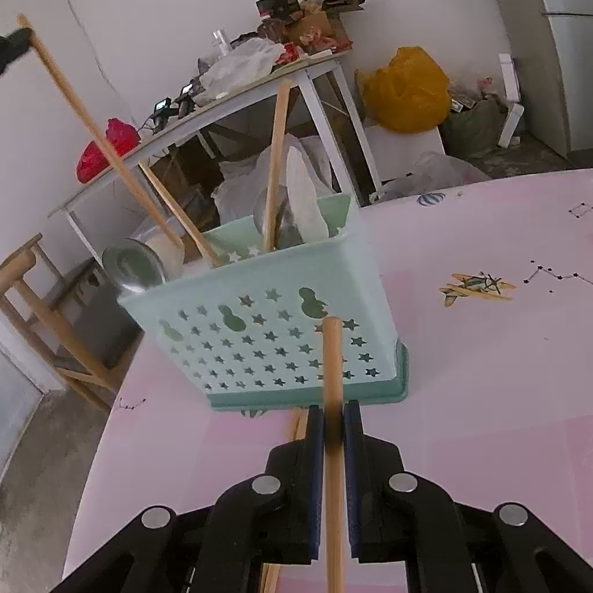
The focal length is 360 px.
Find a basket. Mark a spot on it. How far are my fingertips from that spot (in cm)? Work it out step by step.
Where the fingertips would meet: at (332, 427), depth ≈ 12.9 cm
Basket: at (239, 325), depth ≈ 23.4 cm
Ahead = object depth - fingertip depth = 23.4 - 12.9 = 10.5 cm
Right of the fingertips ≈ -6.1 cm
Down from the fingertips ≈ -3.8 cm
Distance = sqrt(ahead^2 + right^2 + down^2) = sqrt(10.5^2 + (-6.1)^2 + (-3.8)^2) = 12.7 cm
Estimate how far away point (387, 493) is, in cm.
7.6
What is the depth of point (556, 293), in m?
0.272
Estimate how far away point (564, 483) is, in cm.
17.0
